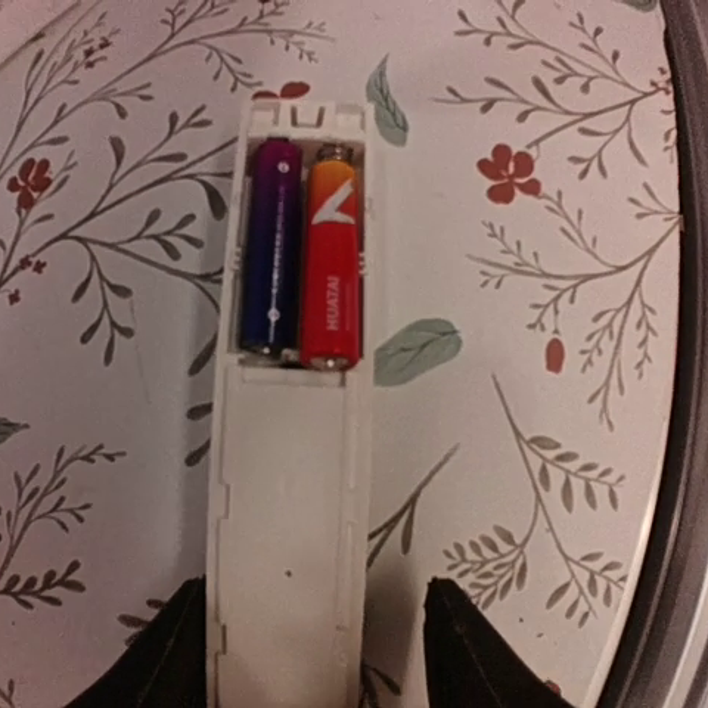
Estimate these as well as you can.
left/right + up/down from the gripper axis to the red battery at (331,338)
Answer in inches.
right by 0.1, up by 2.0

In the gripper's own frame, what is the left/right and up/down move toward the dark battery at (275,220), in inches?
left by 0.3, up by 2.7

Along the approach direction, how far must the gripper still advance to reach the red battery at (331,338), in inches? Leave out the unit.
0.6

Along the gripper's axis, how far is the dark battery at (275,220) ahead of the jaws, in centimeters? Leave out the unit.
3.2

